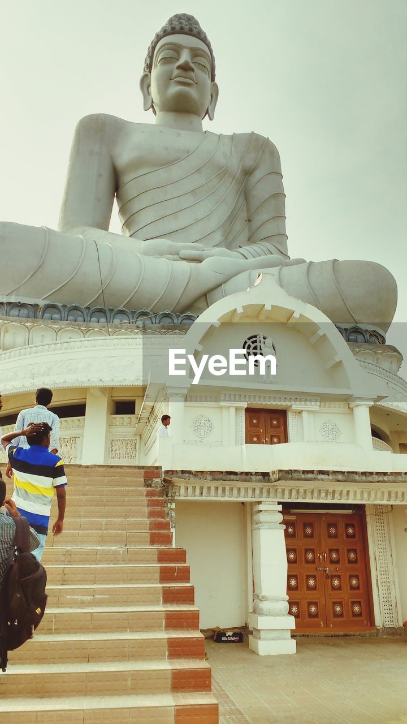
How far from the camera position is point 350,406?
10.5m

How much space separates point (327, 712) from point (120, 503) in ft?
10.9

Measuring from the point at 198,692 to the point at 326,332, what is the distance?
7.35 meters

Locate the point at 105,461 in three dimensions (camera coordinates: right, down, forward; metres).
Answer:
(-2.08, 2.10, 12.16)

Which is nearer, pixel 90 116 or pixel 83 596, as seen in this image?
pixel 83 596

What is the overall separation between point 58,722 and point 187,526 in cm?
516

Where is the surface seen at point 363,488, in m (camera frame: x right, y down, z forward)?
(2.23, 1.77, 8.02)

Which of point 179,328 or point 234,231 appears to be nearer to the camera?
point 179,328

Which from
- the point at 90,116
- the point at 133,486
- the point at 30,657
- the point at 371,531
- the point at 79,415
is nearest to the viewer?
the point at 30,657

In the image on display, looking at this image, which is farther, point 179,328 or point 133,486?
point 179,328

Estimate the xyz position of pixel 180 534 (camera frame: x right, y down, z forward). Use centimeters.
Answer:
(-35, 265, 881)

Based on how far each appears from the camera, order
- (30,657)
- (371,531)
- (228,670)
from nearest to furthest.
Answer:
(30,657) < (228,670) < (371,531)

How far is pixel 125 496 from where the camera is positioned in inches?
290

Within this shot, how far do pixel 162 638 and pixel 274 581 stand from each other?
10.3ft

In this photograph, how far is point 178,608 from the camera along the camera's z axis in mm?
5062

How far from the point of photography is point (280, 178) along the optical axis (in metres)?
20.8

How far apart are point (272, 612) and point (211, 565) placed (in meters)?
1.69

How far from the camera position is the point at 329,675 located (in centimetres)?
619

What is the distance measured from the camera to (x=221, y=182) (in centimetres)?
1977

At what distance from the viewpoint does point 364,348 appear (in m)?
14.6

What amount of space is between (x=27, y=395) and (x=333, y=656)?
29.0ft

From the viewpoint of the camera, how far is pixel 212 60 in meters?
20.8

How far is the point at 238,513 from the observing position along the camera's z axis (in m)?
9.16
